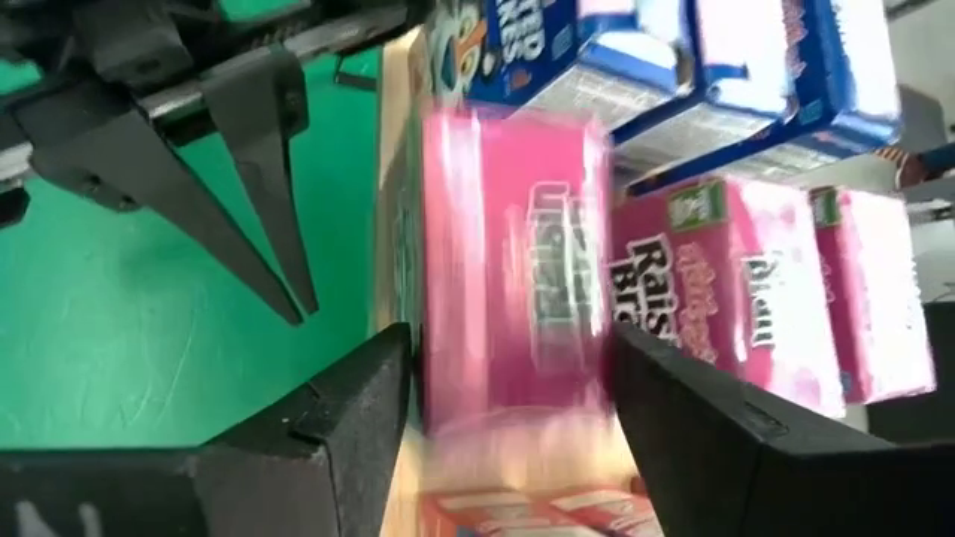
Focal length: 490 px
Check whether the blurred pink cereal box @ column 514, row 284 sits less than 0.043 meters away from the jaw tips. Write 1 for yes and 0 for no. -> 1
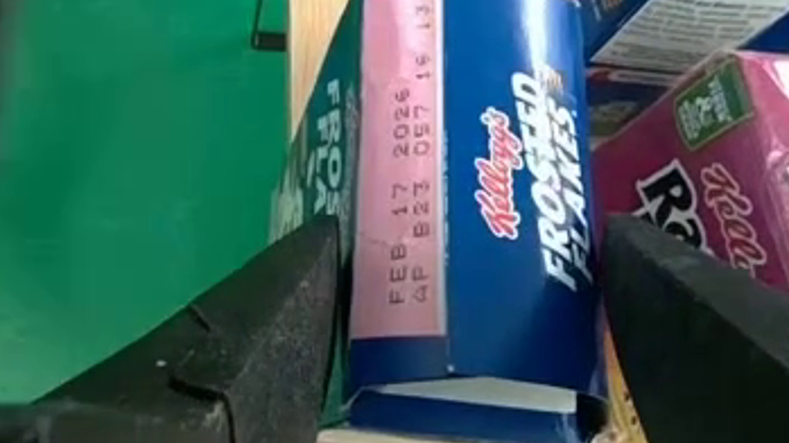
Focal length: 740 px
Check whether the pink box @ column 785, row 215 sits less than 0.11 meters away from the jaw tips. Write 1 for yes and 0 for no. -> 1
